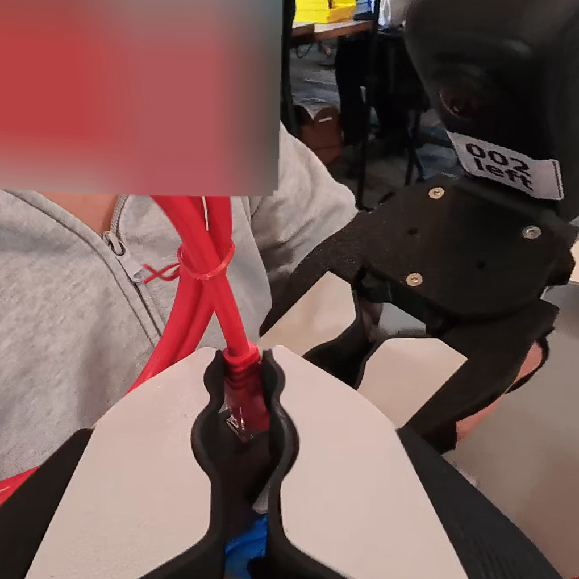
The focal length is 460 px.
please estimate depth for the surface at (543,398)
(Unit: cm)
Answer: 41.3 cm
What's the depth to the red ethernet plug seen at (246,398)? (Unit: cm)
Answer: 13.6 cm
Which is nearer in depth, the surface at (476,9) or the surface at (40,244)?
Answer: the surface at (476,9)
